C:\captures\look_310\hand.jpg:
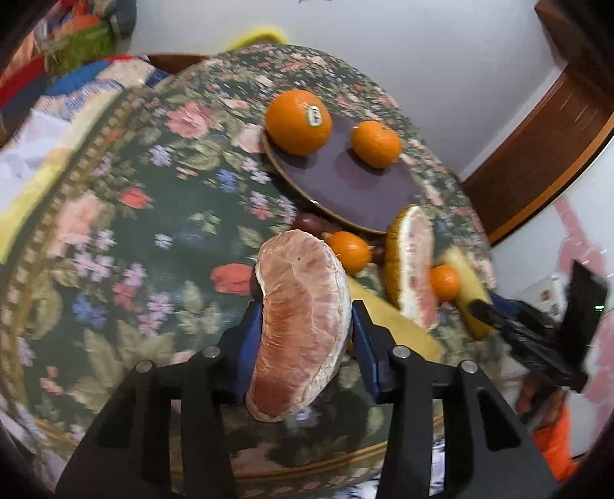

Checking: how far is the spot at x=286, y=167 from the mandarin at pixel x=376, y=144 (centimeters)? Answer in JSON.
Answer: {"result_cm": 11.4}
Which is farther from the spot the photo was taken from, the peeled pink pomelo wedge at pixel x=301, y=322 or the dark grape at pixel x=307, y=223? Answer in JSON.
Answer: {"result": "dark grape"}
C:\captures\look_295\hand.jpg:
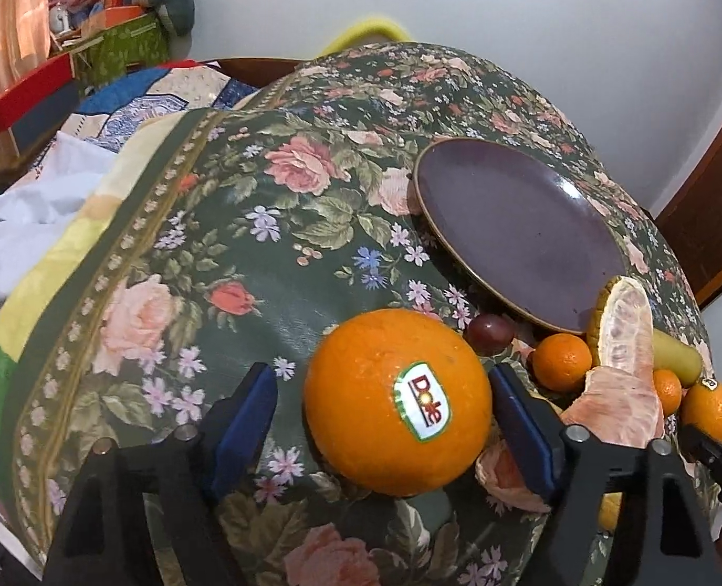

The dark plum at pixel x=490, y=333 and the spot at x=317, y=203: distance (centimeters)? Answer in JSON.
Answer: {"result_cm": 12.4}
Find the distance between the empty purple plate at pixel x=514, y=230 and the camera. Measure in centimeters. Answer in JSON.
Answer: {"result_cm": 21.8}
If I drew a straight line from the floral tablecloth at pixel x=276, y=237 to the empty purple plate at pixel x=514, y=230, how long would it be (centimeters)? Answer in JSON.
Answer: {"result_cm": 16.8}
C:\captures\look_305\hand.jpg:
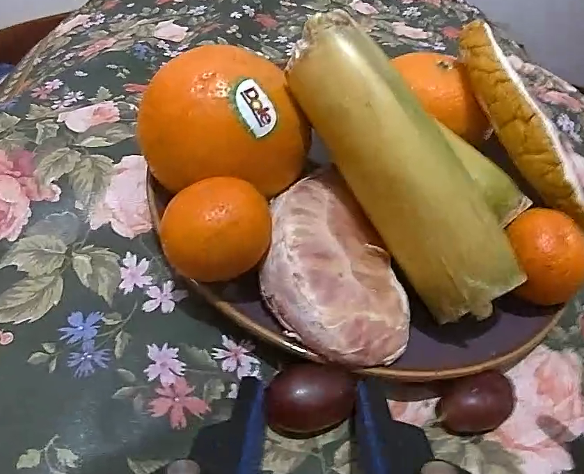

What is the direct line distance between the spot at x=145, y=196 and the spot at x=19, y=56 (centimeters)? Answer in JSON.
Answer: {"result_cm": 78.8}
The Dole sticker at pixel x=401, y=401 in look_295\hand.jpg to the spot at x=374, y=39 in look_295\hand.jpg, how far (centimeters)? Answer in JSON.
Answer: {"result_cm": 147.3}
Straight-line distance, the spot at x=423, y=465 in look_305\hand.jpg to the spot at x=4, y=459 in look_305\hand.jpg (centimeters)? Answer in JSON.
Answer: {"result_cm": 11.3}
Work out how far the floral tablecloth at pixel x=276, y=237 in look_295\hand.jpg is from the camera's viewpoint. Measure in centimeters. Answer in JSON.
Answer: {"result_cm": 16.5}
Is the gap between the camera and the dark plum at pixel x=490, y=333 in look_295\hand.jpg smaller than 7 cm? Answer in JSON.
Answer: {"result": false}
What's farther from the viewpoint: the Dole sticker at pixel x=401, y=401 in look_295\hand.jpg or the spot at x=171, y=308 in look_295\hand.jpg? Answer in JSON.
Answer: {"result": "spot at x=171, y=308 in look_295\\hand.jpg"}
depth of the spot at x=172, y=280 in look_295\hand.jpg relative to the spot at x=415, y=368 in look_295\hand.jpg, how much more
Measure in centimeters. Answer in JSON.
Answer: {"result_cm": 5.4}
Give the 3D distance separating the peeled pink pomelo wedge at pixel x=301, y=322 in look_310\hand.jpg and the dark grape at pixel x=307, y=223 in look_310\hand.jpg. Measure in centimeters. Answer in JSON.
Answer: {"result_cm": 8.8}
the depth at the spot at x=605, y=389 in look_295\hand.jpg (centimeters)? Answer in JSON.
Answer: {"result_cm": 10.8}
